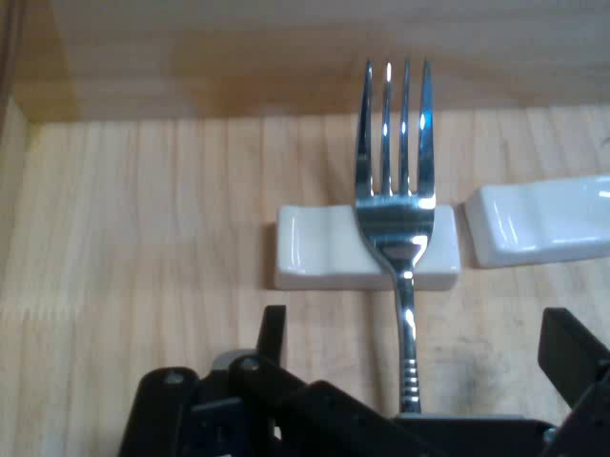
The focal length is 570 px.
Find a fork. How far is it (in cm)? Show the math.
Location: (395, 221)
Endpoints: (362, 237), (430, 237)
Size in the image = 430 − 362 = 68 px
Physical size ≈ 2.7 cm
Distance = focal length × physical size / size in the image = 570 × 2.7 / 68 = 22.6 cm
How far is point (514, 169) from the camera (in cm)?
26.9
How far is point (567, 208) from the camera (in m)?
0.242
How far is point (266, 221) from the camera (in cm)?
25.4
